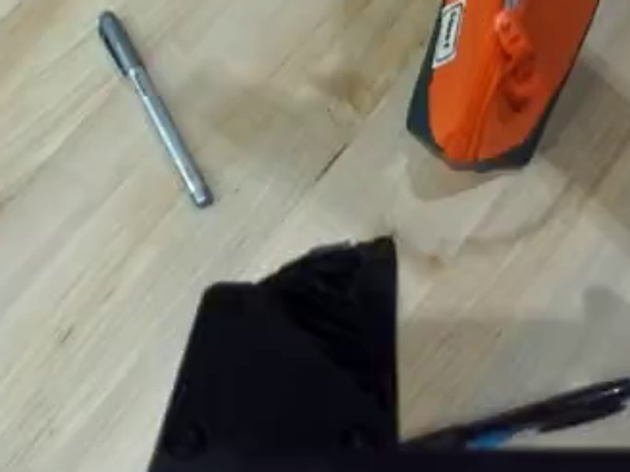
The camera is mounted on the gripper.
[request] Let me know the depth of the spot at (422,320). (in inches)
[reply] About 15.2 in
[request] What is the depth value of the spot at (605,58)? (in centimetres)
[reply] About 41.1 cm
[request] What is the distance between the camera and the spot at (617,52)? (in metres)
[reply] About 0.411 m
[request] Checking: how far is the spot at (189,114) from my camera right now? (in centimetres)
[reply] About 43.4 cm
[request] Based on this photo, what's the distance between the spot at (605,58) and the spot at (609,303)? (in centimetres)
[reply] About 15.2 cm
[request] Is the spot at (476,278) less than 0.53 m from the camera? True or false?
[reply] True
